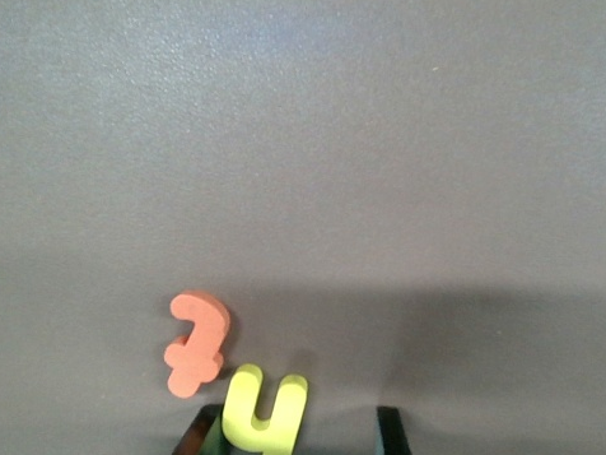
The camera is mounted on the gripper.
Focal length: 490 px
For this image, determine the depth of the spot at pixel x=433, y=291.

148 millimetres.

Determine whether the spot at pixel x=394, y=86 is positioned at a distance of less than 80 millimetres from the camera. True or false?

False.

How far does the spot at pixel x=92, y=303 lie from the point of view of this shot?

153 millimetres.

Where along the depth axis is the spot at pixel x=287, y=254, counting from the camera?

149 millimetres.

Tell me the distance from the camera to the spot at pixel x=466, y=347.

148 millimetres.

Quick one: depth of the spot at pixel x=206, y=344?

145 millimetres.

